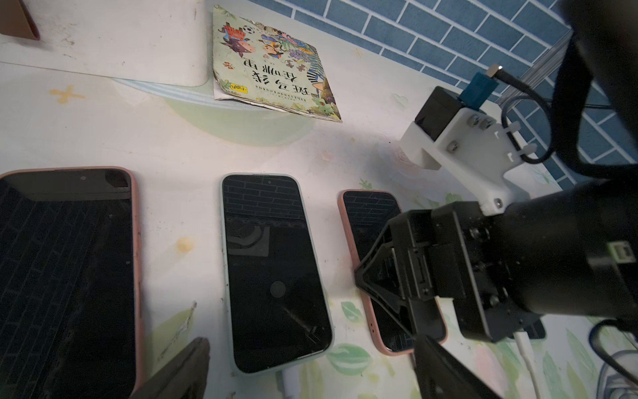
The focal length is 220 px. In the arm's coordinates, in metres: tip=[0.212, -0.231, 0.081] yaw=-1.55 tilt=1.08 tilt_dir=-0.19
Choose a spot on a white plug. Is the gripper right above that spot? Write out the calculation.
White plug: pixel (290, 378)
Where the gripper would land: (274, 349)
Gap right in the image ≈ 0.014 m
Gap up in the image ≈ -0.015 m
Image right, in the arm's axes = (cos(yaw), sin(yaw)) = (cos(-1.55), sin(-1.55)) = (0.021, -1.000)
Image up, in the arm's axes = (-sin(yaw), cos(yaw)) = (1.000, 0.021)
Move = gap right * image right + gap up * image up = 0.014 * (0.021, -1.000) + (-0.015) * (1.000, 0.021) = (-0.015, -0.014) m
New position = tip + move = (0.212, -0.231) + (-0.015, -0.014) = (0.197, -0.245) m
Length of the move = sqrt((-0.015)^2 + (-0.014)^2) = 0.021 m
Lined up (within 0.02 m)? 0.021 >= 0.02, so no
